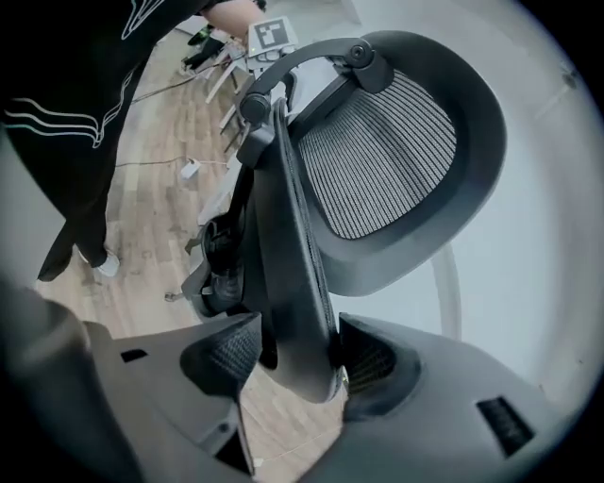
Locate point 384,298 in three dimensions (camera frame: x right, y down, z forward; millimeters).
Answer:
(639, 442, 976)

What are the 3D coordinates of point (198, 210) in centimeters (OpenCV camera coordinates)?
(-79.8, -23.9, 94.5)

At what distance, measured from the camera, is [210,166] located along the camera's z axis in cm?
111.5

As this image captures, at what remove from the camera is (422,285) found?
0.88m

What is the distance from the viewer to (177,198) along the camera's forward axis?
2.685 ft

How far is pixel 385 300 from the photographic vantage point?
0.97 m

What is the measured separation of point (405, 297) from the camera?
3.019ft

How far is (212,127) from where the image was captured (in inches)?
48.00

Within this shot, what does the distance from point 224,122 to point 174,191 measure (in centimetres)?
126.1

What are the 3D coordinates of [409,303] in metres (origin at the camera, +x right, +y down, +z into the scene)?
(0.829, 0.478, 0.905)

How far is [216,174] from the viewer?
3.775 feet

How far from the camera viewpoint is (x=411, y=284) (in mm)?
909

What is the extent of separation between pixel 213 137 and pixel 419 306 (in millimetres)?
2527

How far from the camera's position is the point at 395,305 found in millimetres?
945
